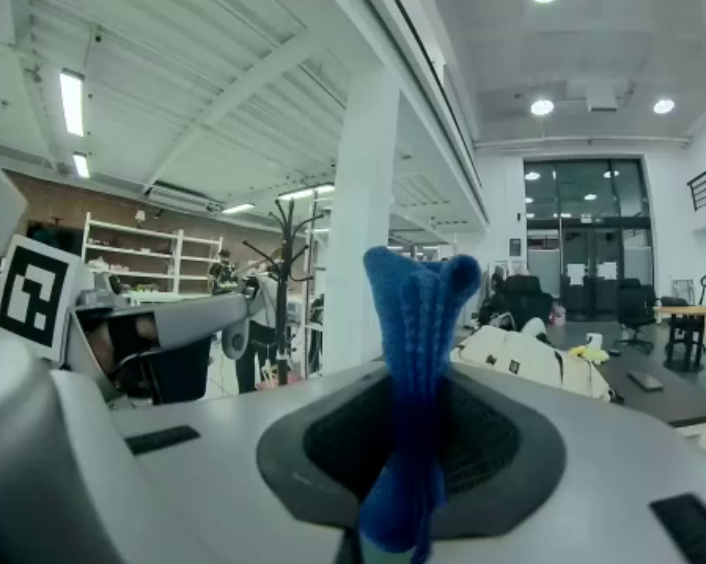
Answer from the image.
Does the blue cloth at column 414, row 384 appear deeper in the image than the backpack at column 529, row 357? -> Nope
